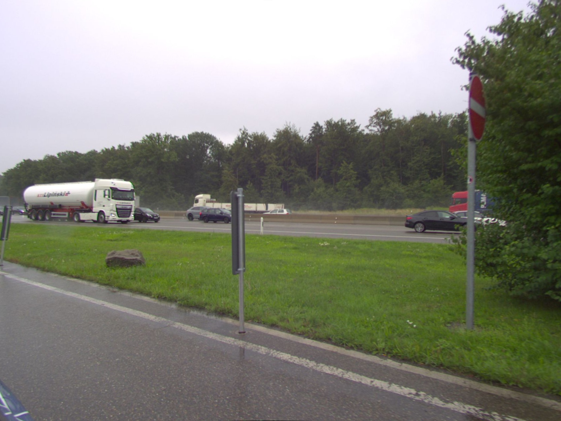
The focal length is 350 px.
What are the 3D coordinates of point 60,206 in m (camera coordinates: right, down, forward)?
(-21.64, -0.35, 33.87)

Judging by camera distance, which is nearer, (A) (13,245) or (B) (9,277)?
(B) (9,277)

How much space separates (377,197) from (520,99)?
78.5 metres

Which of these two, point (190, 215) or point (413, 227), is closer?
point (413, 227)

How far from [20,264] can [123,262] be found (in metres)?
4.40

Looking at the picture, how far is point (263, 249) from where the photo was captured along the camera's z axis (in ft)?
47.2

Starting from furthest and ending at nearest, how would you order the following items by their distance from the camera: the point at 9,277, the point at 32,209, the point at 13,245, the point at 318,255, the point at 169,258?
the point at 32,209 > the point at 13,245 > the point at 318,255 > the point at 169,258 > the point at 9,277

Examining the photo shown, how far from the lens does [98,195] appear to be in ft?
99.0

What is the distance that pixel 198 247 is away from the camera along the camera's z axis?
14.6 metres

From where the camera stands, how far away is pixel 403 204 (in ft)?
246

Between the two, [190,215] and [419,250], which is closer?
[419,250]

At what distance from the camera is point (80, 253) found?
37.1 feet

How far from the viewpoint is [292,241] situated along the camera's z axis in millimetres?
16095

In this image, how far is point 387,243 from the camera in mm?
14772

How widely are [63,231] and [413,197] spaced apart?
236 ft

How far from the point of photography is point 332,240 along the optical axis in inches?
638

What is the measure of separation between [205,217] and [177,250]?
2265 centimetres

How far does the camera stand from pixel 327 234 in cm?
2022

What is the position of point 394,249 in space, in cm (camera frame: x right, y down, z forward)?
(431, 146, 1340)

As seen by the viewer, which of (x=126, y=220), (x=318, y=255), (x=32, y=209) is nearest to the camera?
(x=318, y=255)

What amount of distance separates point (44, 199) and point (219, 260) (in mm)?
33340

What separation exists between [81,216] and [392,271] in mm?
31013

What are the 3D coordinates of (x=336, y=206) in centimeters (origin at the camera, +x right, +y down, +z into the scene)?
(1234, -82, 7795)
